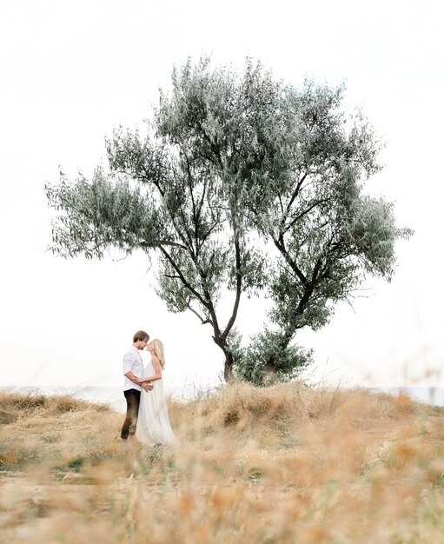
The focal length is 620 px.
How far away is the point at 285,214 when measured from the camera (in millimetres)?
19812

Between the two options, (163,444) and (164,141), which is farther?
(164,141)

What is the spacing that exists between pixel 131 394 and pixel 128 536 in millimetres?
8221

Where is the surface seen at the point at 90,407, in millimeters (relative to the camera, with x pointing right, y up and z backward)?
(-3847, -3961, -18078)

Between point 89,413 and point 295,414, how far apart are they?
6.15 metres

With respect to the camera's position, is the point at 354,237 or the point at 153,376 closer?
the point at 153,376

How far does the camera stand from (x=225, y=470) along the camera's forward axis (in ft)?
7.60

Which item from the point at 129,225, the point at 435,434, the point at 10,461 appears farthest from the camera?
the point at 129,225

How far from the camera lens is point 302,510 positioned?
2.28 meters

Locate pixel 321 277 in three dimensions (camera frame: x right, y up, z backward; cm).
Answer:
(330, -19, -2056)

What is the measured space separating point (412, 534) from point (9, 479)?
5.31 m

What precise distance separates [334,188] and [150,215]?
6071 millimetres

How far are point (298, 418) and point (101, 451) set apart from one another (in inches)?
200

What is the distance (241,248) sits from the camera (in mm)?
20109

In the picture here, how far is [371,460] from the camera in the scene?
7176 millimetres

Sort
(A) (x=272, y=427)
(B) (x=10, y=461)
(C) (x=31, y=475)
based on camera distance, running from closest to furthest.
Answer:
(C) (x=31, y=475) < (B) (x=10, y=461) < (A) (x=272, y=427)

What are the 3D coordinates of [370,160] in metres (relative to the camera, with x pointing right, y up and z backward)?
(5.06, 3.80, -20.98)

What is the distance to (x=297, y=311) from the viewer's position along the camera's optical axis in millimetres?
20391

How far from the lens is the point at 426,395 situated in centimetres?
265

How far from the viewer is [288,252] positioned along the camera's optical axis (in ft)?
66.7

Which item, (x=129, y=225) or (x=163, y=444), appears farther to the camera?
(x=129, y=225)

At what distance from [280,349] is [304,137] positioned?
6934mm

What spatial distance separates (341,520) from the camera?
7.75ft
